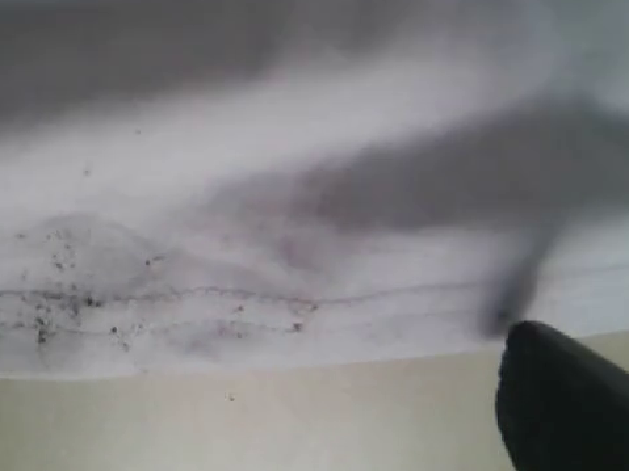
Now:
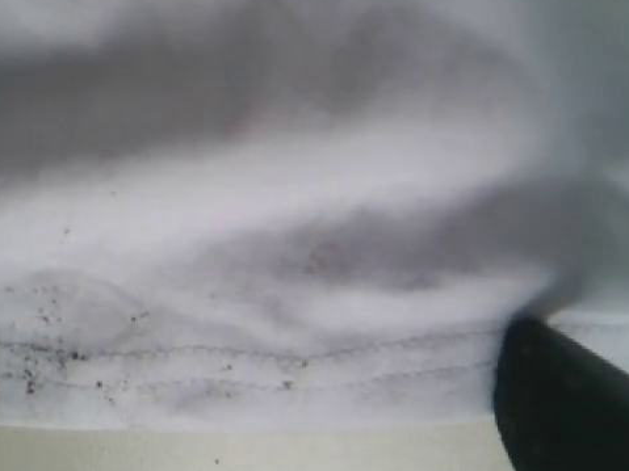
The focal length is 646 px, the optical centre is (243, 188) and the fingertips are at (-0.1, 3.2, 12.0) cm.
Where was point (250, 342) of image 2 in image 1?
[261, 284]
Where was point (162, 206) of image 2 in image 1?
[178, 147]
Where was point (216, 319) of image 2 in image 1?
[228, 261]
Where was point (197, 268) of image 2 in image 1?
[211, 210]
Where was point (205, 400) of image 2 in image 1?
[217, 340]
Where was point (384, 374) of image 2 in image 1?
[391, 315]
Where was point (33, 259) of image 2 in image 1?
[47, 204]
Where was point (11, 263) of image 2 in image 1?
[22, 209]
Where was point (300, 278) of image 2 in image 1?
[310, 220]
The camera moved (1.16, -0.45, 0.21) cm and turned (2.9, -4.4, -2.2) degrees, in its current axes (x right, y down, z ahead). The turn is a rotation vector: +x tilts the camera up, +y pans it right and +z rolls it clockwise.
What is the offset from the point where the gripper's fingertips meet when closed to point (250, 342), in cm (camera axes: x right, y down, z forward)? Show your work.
In image 1: (261, 284)
Lens distortion: small
Corrected for the turn = (261, 284) rotated by (-2.9, 4.4, 2.2) degrees = (307, 320)
Parallax in x = 307 - 250 = 57 px
Pixels from centre = 307 - 243 = 64 px
Depth = (focal length * move right - pixels from centre * move ahead) / parallax = (646 * 1.16 - 64 * 0.21) / 57 = (749.36 - 13.44) / 57 = 735.92 / 57 = 12.9 cm
Right of the camera = (x - centre x) * depth / focal length = (250 - 243) * 12.9 / 646 = 0.1 cm
Down from the camera = (y - centre y) * depth / focal length = (342 - 188) * 12.9 / 646 = 3.1 cm
From the fingertips = (right, down, depth) - fingertips = (0.1, 3.1, 12.9) - (-0.1, 3.2, 12.0) = (0.2, -0.1, 0.9) cm
Would the fingertips close on that exact spot? maybe
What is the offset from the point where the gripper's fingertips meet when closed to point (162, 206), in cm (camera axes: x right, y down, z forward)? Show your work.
In image 1: (178, 147)
Lens distortion: small
Corrected for the turn = (178, 147) rotated by (-2.9, 4.4, 2.2) degrees = (229, 178)
Parallax in x = 229 - 162 = 67 px
Pixels from centre = 229 - 243 = -14 px
Depth = (focal length * move right - pixels from centre * move ahead) / parallax = (646 * 1.16 - (-14) * 0.21) / 67 = (749.36 - (-2.94)) / 67 = 752.3 / 67 = 11.2 cm
Right of the camera = (x - centre x) * depth / focal length = (162 - 243) * 11.2 / 646 = -1.4 cm
Down from the camera = (y - centre y) * depth / focal length = (206 - 188) * 11.2 / 646 = 0.3 cm
From the fingertips = (right, down, depth) - fingertips = (-1.4, 0.3, 11.2) - (-0.1, 3.2, 12.0) = (-1.3, -2.9, -0.8) cm
Would the fingertips close on that exact spot? no
